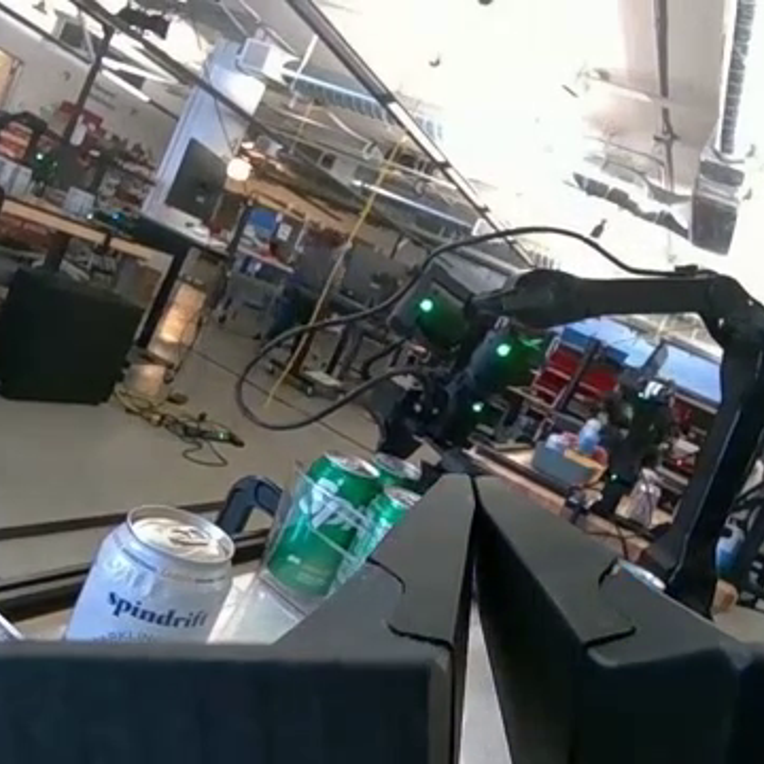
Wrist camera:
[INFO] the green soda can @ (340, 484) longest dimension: 5.0 inches.
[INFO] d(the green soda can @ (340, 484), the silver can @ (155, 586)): 11.0 inches.
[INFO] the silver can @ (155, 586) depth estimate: 12.4 inches.
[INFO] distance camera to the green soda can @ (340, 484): 23.2 inches.
